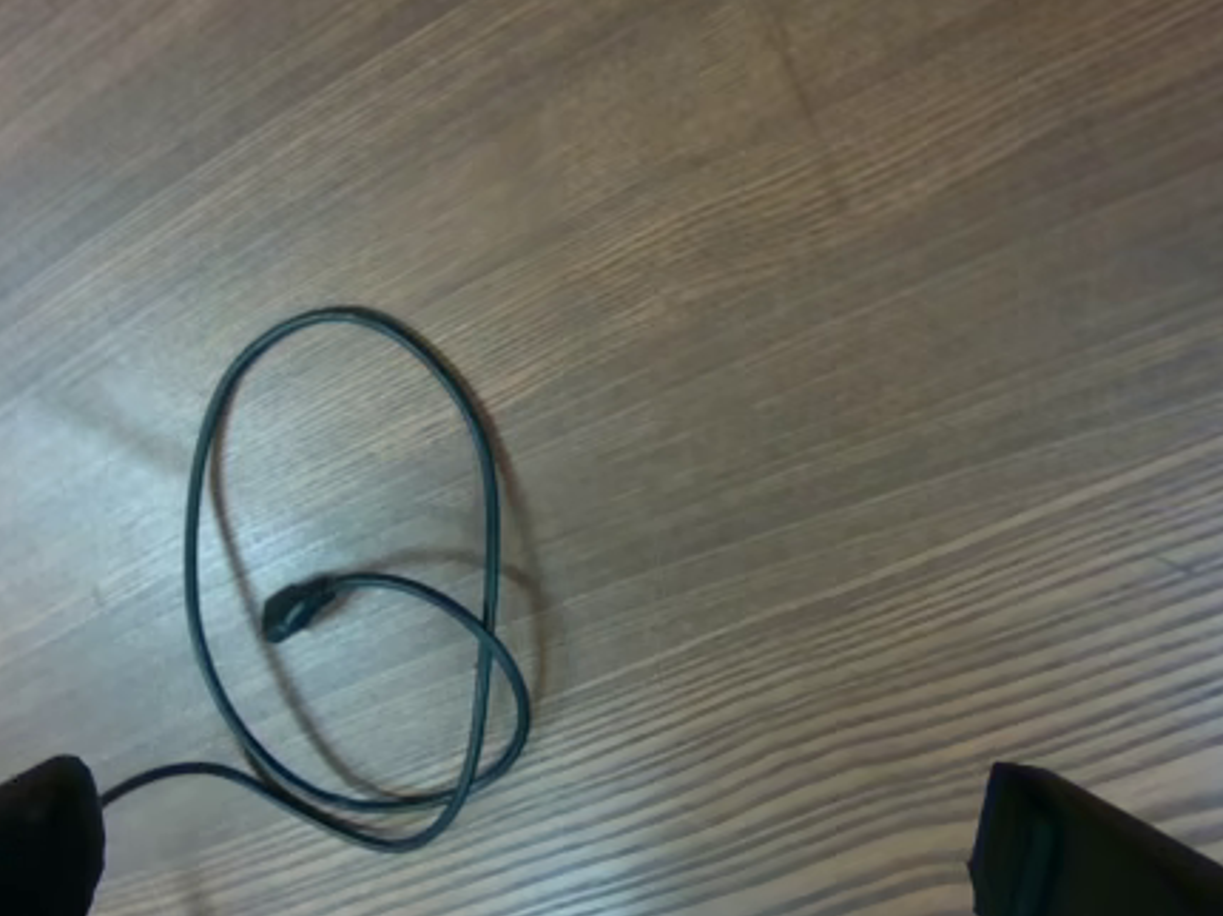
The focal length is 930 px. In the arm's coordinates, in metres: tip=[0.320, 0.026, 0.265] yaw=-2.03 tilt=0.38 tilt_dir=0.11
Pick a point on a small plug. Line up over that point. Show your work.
Small plug: pixel (294, 604)
Spot straight below the gripper: (705, 482)
Offset right in the picture ~ -0.181 m
Offset up in the picture ~ -0.062 m
Picture right, in the arm's axes = (cos(yaw), sin(yaw)) = (cos(-2.03), sin(-2.03)) = (-0.443, -0.896)
Picture up, in the arm's axes = (-sin(yaw), cos(yaw)) = (0.896, -0.443)
Move = offset right * picture right + offset up * picture up = -0.181 * (-0.443, -0.896) + (-0.062) * (0.896, -0.443) = (0.025, 0.190) m
New position = tip + move = (0.320, 0.026) + (0.025, 0.190) = (0.345, 0.216) m
Length of the move = sqrt(0.025**2 + 0.190**2) = 0.192 m
Lined up already (within 0.02 m)? 0.192 >= 0.02, so no
